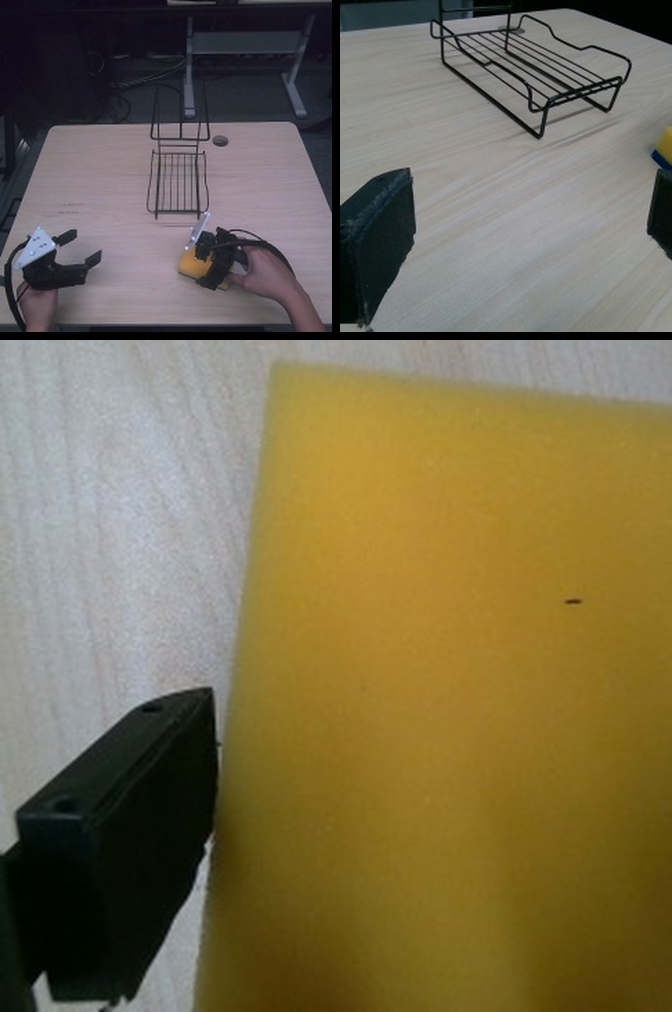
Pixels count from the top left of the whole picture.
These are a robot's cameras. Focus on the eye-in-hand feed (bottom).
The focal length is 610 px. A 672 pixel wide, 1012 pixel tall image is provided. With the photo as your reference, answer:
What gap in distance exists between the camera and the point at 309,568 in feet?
0.238

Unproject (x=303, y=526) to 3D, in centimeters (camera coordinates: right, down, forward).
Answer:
(-0.4, -1.9, 7.7)

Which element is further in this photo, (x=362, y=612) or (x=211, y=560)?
(x=211, y=560)

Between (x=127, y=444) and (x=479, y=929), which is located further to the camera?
(x=127, y=444)

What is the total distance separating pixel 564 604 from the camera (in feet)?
0.212

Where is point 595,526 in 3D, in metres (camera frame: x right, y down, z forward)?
(0.032, -0.019, 0.072)

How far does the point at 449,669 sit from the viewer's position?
0.213 ft

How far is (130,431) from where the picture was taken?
0.385ft

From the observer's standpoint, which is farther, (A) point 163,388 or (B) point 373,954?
(A) point 163,388

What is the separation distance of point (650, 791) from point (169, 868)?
0.057 m

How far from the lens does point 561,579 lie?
6.5 centimetres

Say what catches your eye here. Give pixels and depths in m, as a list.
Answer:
- yellow sponge [499,719]: 0.064 m

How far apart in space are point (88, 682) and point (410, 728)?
0.075 meters

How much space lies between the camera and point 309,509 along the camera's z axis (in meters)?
0.078

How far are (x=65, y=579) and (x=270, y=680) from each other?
6.9 cm

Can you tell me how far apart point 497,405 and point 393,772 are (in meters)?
0.049

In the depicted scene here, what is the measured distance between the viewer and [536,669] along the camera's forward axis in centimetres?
6.4

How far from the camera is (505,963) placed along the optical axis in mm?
65
